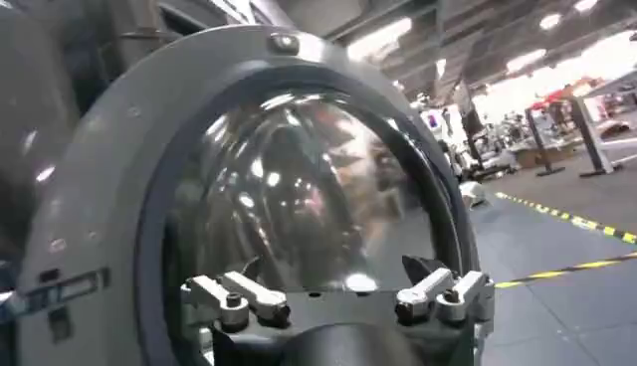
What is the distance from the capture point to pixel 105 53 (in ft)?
1.208

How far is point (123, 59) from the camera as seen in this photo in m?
0.379

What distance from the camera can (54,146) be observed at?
10.76 inches

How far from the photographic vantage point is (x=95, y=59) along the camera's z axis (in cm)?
35.6

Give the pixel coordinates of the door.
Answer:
(100, 219)

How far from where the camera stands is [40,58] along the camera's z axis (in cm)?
29.2

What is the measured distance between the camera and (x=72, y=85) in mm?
314

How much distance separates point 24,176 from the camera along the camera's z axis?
0.793 ft

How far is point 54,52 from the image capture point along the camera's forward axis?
0.308 m
